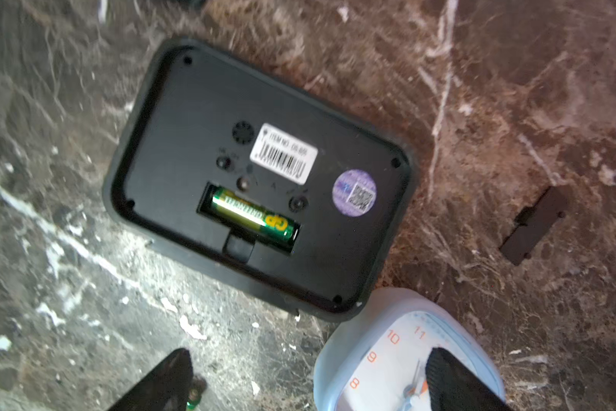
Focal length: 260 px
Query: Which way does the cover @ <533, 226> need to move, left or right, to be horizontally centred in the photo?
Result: Left.
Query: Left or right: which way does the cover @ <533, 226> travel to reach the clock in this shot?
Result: Left.
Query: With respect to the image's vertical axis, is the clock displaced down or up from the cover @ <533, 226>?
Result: Down.
